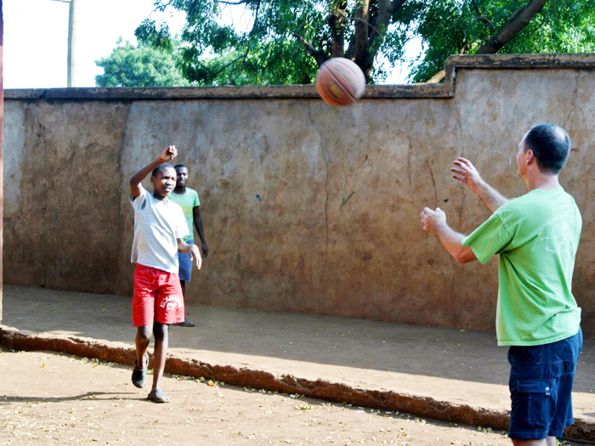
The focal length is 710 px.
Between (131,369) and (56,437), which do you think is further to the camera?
(131,369)

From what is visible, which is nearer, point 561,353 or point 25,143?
point 561,353

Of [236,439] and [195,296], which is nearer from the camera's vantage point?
[236,439]

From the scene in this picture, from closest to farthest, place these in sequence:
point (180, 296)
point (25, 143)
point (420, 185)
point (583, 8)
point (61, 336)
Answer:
1. point (180, 296)
2. point (61, 336)
3. point (420, 185)
4. point (25, 143)
5. point (583, 8)

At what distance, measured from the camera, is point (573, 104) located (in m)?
7.14

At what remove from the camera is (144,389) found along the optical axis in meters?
5.31

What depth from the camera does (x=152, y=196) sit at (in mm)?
5212

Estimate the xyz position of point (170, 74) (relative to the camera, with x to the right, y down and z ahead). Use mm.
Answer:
(-8256, -9667, 45978)

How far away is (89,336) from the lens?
6.78 metres

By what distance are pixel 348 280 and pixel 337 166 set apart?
1.35m

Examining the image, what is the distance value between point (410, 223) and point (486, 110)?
1461 millimetres

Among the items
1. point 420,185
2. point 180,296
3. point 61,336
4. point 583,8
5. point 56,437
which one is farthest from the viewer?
point 583,8

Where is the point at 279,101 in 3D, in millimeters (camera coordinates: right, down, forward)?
(-222, -1480, 8604)

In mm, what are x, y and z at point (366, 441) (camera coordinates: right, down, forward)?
(414, 1306, 4219)

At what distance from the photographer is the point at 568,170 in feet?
23.5

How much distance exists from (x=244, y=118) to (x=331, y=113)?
1.17 meters

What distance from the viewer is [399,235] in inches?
314

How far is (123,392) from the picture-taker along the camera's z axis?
521cm

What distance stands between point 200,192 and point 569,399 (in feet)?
21.8

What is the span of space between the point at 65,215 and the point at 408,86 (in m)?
5.25

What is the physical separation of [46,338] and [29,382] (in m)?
1.11

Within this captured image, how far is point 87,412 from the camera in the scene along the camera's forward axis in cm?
468

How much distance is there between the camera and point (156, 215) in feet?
16.8
